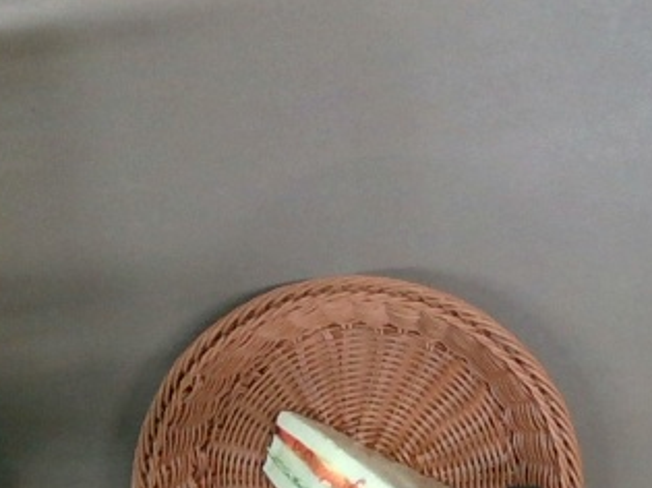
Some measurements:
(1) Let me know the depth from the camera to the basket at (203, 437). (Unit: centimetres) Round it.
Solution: 56 centimetres
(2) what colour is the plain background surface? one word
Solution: Grey
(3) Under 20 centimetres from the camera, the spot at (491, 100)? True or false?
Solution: False
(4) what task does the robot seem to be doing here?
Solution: probably picking or placing a wedge-shaped item
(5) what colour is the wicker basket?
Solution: reddish-brown
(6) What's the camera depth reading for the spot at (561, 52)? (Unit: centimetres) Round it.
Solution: 53 centimetres
